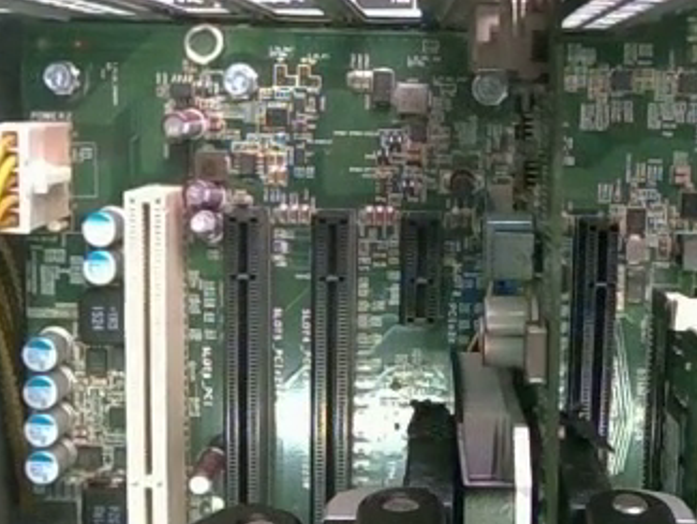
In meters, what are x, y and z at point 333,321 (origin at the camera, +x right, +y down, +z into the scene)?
(-0.003, 0.014, 0.207)

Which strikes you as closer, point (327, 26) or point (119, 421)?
point (327, 26)

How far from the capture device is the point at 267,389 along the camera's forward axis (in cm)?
21.1

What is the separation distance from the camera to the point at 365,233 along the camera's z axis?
20.3 cm

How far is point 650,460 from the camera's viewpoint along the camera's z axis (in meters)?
0.202

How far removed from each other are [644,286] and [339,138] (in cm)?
8.1

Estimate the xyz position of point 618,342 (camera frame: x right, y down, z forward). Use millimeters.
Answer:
(65, 19, 200)

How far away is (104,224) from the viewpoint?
0.202 meters

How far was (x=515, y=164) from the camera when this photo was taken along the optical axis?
196mm

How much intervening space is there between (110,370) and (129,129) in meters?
0.058

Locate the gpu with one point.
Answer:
(498,456)

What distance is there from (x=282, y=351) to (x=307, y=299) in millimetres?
14

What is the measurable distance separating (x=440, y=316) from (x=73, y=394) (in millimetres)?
90

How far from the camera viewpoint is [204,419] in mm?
214

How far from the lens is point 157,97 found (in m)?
0.203

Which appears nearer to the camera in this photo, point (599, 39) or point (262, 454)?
point (599, 39)

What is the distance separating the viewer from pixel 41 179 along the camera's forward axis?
19.2 centimetres

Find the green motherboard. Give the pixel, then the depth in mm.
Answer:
(421, 190), 199 mm

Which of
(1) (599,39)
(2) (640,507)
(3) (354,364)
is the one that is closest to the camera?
(2) (640,507)
